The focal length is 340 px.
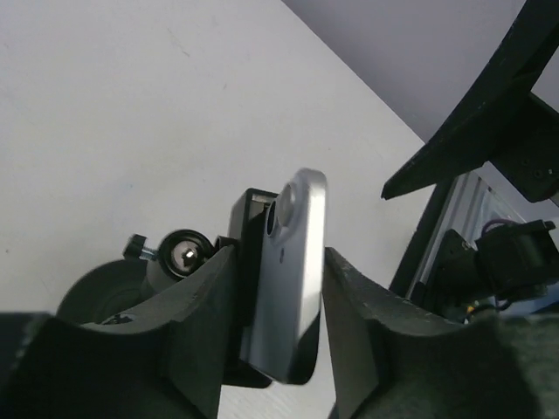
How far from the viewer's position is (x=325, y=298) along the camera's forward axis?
0.14m

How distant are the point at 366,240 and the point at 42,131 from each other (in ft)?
1.28

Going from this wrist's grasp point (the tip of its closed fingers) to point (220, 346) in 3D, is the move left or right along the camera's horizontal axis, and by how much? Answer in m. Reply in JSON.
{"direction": "left", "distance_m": 0.019}

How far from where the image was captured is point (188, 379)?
7.9 centimetres

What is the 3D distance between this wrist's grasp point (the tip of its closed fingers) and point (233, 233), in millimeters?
34

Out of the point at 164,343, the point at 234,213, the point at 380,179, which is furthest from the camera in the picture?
the point at 380,179

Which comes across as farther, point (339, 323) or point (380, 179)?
point (380, 179)

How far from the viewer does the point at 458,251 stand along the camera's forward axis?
1.759 ft

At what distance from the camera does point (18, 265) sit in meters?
0.27

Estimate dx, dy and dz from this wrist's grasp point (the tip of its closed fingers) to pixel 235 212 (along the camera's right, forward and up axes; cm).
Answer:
(-2.3, 3.1, 1.8)

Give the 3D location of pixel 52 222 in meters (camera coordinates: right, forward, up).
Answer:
(-0.200, 0.297, -0.006)

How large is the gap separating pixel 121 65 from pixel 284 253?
1.258 feet

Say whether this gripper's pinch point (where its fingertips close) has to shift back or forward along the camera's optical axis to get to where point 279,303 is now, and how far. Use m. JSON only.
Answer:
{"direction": "back", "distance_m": 0.022}

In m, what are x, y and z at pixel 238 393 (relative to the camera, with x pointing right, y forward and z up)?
(-0.038, 0.306, -0.160)

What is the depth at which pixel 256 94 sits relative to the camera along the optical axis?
1.615ft

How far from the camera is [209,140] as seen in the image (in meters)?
0.41

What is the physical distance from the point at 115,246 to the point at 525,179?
1.053ft

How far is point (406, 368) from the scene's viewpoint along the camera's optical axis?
53 mm

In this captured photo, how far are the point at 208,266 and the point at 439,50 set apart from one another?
0.65 meters

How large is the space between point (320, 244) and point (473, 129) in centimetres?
12.6

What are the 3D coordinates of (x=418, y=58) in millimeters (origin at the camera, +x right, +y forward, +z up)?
(254, 627, 290)

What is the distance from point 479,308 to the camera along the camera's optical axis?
477 mm

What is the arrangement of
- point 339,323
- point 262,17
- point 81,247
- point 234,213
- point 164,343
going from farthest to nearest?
1. point 262,17
2. point 81,247
3. point 234,213
4. point 339,323
5. point 164,343

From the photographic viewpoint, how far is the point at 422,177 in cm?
20.4

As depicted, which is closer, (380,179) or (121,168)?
(121,168)

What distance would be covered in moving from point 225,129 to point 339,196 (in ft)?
0.58

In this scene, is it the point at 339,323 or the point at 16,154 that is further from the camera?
the point at 16,154
